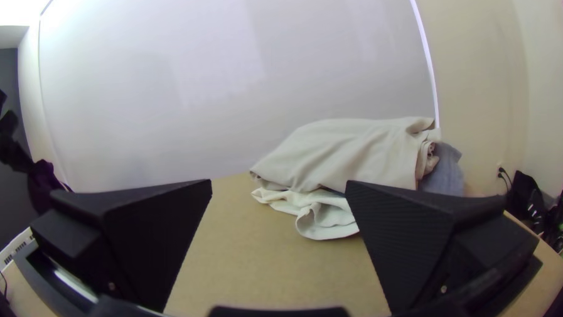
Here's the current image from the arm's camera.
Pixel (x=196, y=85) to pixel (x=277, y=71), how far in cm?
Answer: 26.3 cm.
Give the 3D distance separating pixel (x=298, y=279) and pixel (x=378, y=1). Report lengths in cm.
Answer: 77.1 cm.
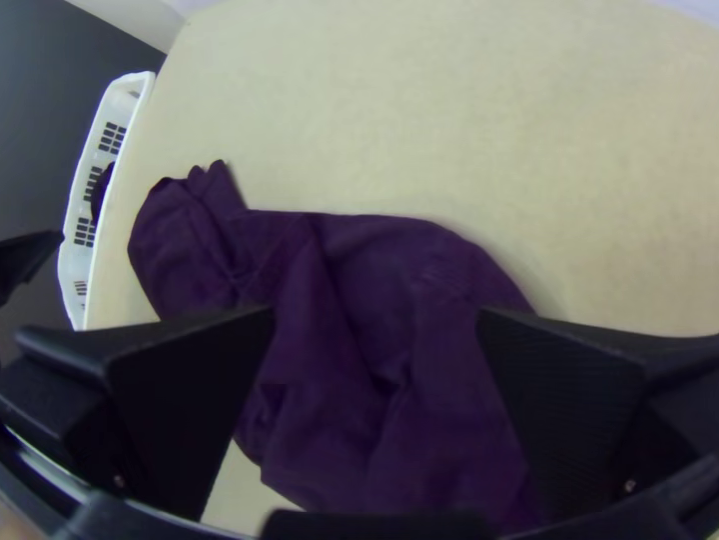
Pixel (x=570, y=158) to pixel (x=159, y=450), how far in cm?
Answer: 23.4 cm.
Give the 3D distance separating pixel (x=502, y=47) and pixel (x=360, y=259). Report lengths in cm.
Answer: 18.6 cm.
